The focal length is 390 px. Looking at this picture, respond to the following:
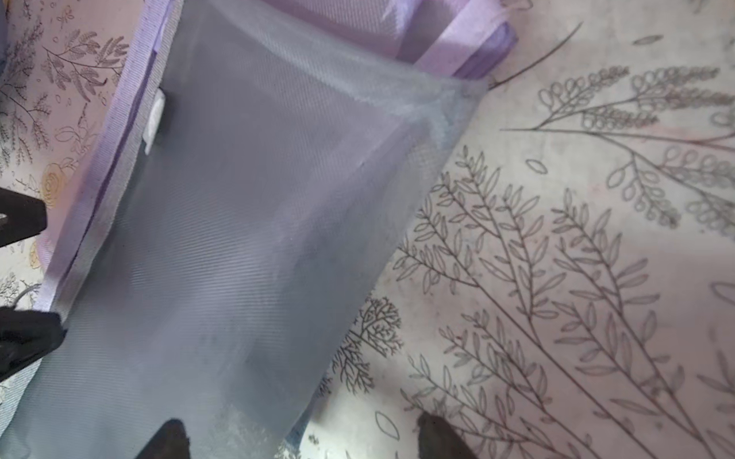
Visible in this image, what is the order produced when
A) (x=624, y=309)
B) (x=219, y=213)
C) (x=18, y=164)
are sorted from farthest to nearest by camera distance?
1. (x=18, y=164)
2. (x=219, y=213)
3. (x=624, y=309)

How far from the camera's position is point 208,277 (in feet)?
0.44

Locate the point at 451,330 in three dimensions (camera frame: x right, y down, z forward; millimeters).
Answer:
(24, 28, 122)

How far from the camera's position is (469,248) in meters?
0.12

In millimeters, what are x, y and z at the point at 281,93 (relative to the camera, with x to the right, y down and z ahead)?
(-28, -41, 121)

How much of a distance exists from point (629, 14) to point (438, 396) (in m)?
0.11

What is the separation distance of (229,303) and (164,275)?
35mm

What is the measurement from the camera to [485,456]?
0.12 m

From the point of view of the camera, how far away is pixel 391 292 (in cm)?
12.9

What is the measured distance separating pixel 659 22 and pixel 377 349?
0.11m

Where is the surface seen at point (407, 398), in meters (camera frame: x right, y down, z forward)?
(0.011, 0.049, 0.125)

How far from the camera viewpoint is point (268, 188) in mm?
125

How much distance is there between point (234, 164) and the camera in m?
0.13

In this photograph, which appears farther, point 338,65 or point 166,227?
point 166,227

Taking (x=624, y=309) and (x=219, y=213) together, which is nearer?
(x=624, y=309)

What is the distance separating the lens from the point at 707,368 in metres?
0.10

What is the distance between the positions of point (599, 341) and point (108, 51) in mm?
244

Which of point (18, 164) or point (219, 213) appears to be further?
point (18, 164)

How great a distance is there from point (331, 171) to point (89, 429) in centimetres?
15.7

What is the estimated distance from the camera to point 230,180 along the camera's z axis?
129mm

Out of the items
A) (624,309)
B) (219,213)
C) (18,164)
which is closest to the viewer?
(624,309)

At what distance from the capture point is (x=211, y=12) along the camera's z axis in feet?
0.42

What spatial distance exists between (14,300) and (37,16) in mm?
174
